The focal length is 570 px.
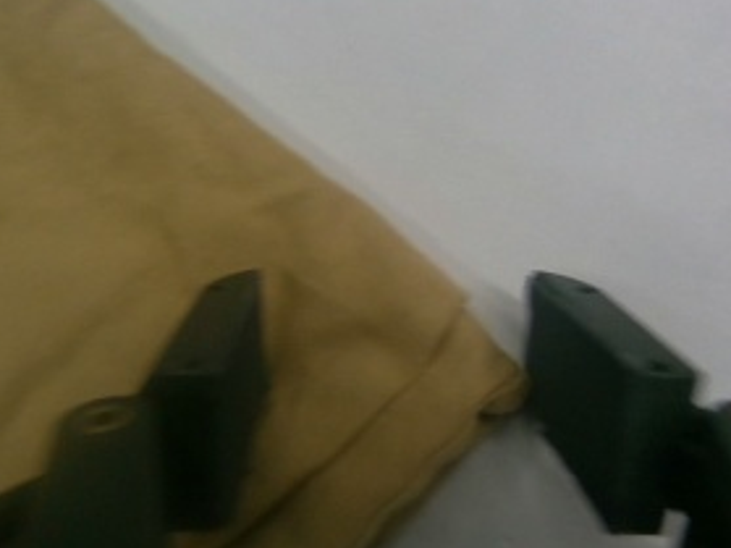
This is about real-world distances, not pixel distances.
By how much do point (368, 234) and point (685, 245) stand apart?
0.067 metres

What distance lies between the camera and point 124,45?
100mm

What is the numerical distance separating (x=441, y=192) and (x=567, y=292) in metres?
0.042

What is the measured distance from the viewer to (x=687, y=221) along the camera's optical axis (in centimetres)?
11.7

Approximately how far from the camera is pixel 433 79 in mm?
129

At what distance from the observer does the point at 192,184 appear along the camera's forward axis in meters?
0.095

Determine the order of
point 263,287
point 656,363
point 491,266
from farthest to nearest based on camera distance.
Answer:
point 491,266 → point 263,287 → point 656,363

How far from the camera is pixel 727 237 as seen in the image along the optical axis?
0.116 metres

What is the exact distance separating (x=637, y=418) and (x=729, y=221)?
70mm

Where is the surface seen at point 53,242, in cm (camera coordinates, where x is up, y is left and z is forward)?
(0.5, 5.1, 9.2)

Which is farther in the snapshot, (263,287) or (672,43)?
(672,43)

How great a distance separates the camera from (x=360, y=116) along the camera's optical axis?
126 mm

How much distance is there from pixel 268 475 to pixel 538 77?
0.101m

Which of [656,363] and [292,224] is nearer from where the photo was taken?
[656,363]

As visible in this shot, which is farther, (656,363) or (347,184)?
(347,184)

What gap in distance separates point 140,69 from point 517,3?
0.087 meters

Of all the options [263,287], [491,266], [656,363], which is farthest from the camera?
[491,266]

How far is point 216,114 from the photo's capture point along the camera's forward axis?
0.098 metres

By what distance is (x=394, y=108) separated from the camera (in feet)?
0.415

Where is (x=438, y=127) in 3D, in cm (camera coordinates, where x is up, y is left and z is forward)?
(3.2, -1.6, 12.5)

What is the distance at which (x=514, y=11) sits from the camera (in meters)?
0.134

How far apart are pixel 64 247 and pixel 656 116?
0.120 meters

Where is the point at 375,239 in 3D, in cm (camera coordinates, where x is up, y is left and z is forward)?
(0.5, -0.2, 9.2)
